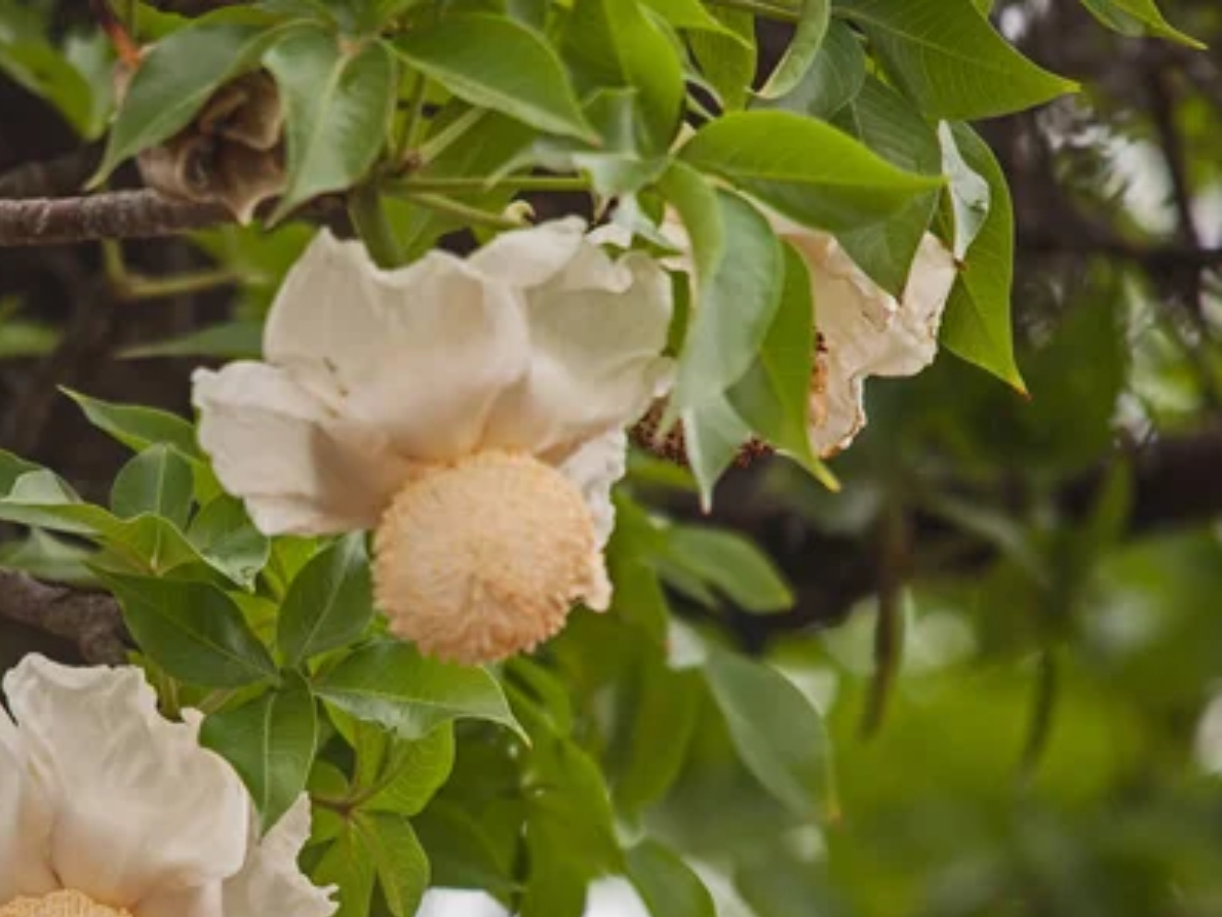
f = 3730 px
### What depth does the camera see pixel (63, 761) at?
About 105.6 cm from the camera.

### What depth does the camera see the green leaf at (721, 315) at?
About 94.9 cm from the camera.

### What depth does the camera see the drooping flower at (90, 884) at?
About 106.7 cm from the camera.

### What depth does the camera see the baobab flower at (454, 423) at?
About 98.3 cm from the camera.

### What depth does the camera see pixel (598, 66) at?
About 99.3 cm from the camera.

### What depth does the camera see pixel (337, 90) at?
About 95.2 cm from the camera.

